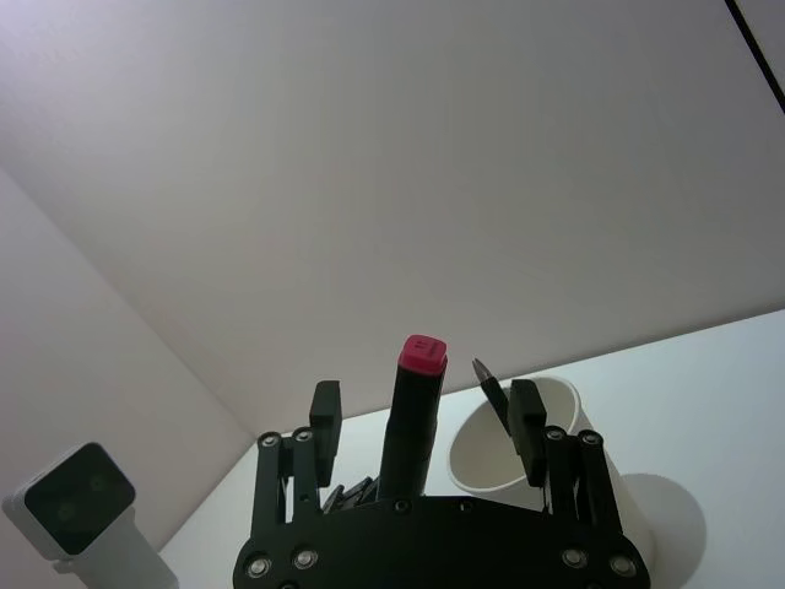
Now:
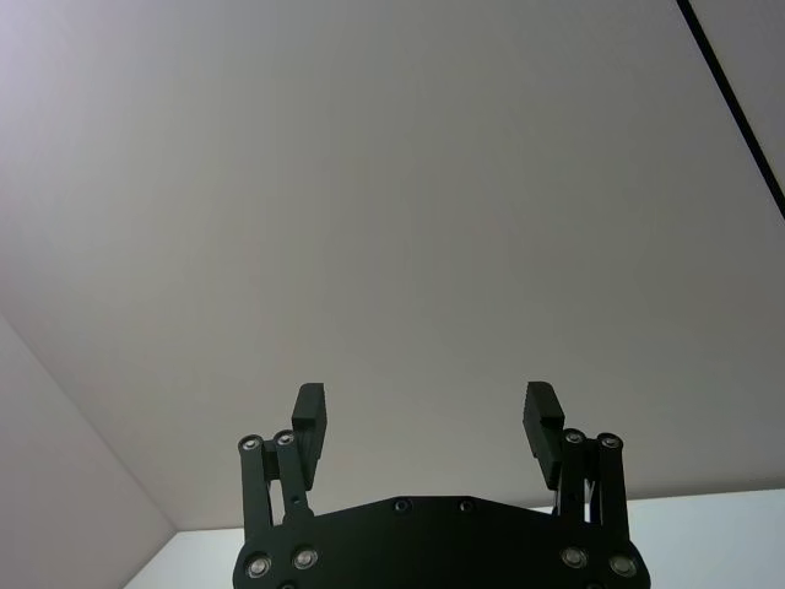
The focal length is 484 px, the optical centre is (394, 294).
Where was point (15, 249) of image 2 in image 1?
[101, 197]
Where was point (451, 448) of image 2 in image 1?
[498, 322]
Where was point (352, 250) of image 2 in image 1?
[406, 156]
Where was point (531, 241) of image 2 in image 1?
[558, 126]
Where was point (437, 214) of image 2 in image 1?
[477, 113]
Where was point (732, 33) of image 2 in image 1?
out of view
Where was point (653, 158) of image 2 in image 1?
[655, 41]
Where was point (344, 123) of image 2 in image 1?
[394, 42]
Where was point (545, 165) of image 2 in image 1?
[566, 58]
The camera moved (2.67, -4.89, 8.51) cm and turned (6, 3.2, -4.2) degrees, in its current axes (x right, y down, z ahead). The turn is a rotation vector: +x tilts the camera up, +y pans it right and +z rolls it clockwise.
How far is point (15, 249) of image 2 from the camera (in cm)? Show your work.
Match in image 1: (101, 197)
Lens distortion: small
Corrected for the turn = (101, 197) rotated by (-6, -3.2, 4.2) degrees = (75, 224)
Parallax in x = 75 - 15 = 60 px
Pixels from centre = 75 - 394 = -319 px
Depth = (focal length * move right - pixels from centre * move ahead) / parallax = (484 * 2.67 - (-319) * 8.51) / 60 = (1292.28 - (-2714.69)) / 60 = 4006.97 / 60 = 66.8 cm
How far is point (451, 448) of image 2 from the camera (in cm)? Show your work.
Match in image 1: (498, 322)
Lens distortion: small
Corrected for the turn = (498, 322) rotated by (-6, -3.2, 4.2) degrees = (467, 379)
Parallax in y = 379 - 448 = -69 px
Pixels from centre = 379 - 294 = 85 px
Depth = (focal length * move down - pixels from centre * move ahead) / parallax = (484 * (-4.89) - 85 * 8.51) / (-69) = (-2366.76 - 723.35) / (-69) = -3090.11 / (-69) = 44.8 cm
